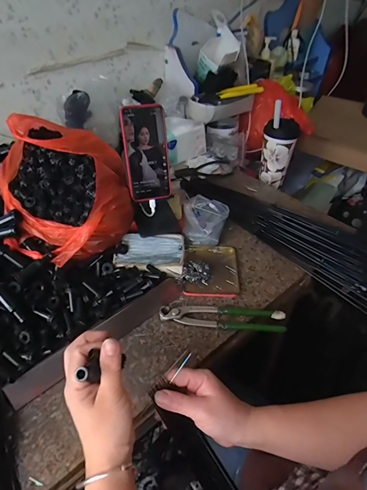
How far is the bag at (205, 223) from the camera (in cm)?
66.3
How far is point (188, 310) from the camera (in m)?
0.51
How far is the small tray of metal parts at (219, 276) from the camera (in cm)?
59.2
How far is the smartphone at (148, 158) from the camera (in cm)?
57.0
